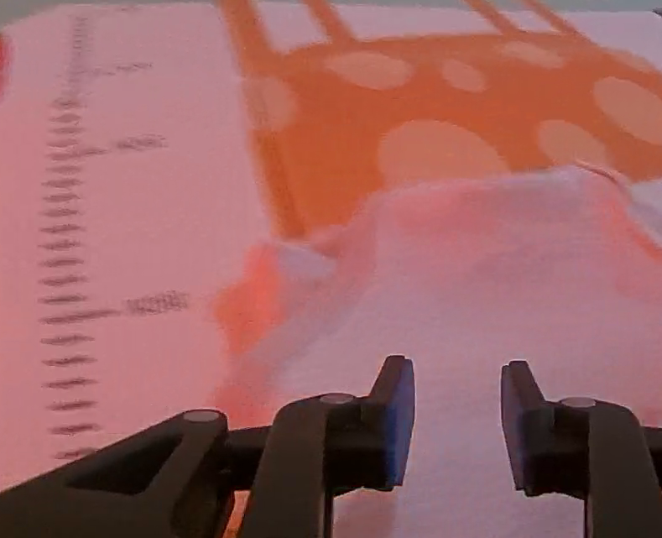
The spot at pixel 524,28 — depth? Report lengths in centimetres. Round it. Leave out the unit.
50
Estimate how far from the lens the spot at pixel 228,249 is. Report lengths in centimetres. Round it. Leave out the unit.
31
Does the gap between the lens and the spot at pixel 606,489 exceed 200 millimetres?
No
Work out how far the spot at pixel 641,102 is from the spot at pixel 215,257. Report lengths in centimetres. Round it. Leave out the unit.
34
